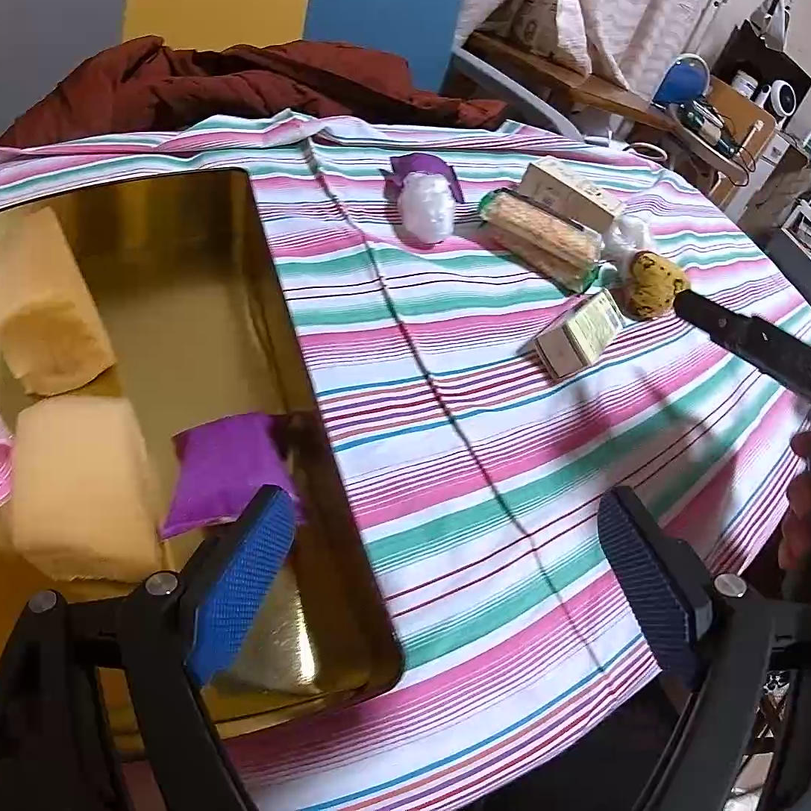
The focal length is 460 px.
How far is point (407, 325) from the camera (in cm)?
27.3
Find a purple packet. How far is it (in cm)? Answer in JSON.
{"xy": [229, 468], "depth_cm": 15.2}
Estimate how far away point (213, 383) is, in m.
0.210
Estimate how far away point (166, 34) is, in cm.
58.6
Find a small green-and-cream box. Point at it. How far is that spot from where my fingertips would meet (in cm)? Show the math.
Where the fingertips would meet: at (444, 482), depth ≈ 13.1 cm
Small green-and-cream box: at (580, 338), depth ≈ 26.6 cm
Ahead = object depth − fingertip depth = 26.6 − 13.1 = 13.5 cm
Right of the fingertips ≈ 8.1 cm
Down from the fingertips ≈ -4.9 cm
Straight-line distance = √(ahead² + right² + down²) = √(13.5² + 8.1² + (-4.9)²) = 16.5 cm
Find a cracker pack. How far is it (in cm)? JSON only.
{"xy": [542, 241], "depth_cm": 34.9}
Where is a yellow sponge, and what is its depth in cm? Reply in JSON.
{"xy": [654, 286], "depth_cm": 35.2}
